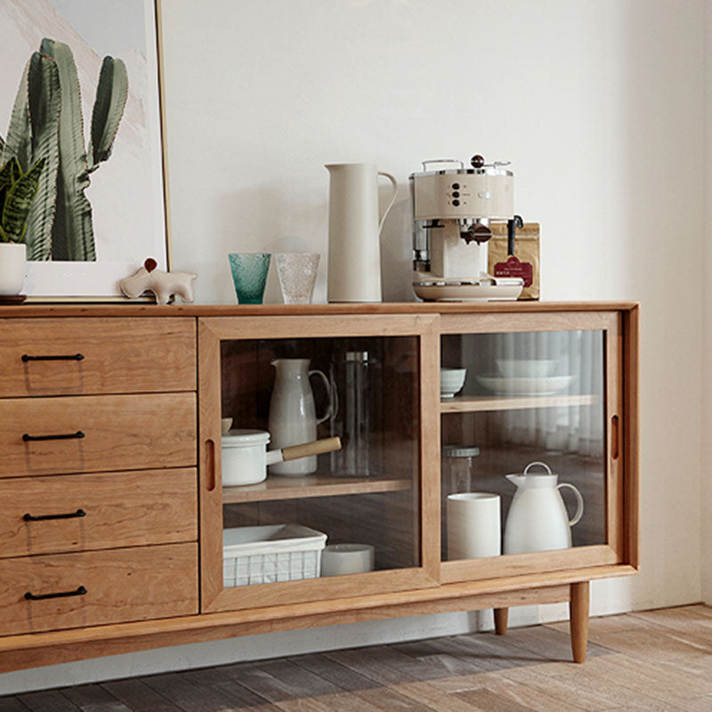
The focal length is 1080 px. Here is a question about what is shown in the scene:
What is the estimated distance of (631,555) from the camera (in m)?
2.55

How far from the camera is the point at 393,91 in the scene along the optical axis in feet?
8.97

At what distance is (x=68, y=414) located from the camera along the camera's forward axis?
78.9 inches

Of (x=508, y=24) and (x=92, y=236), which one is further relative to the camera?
(x=508, y=24)

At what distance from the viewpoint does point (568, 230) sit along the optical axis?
2957mm

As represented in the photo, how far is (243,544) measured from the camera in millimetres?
2172

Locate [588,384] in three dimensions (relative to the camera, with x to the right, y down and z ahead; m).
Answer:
(0.55, 0.07, 2.52)

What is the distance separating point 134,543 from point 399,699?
2.35 feet

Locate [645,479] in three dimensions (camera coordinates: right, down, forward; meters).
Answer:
(0.83, 0.35, 3.08)

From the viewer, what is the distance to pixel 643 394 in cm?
306

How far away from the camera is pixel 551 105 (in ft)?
9.59

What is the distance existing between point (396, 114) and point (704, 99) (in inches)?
38.8

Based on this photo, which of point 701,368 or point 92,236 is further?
point 701,368

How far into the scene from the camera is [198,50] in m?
2.52

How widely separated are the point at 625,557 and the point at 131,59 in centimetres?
163

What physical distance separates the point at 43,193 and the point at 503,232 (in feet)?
3.58

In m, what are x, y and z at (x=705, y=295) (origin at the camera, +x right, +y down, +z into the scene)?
(1.02, -0.18, 3.14)

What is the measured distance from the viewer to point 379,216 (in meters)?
2.71

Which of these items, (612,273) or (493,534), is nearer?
(493,534)

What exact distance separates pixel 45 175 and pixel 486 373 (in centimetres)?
106

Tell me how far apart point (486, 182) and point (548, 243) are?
509 millimetres
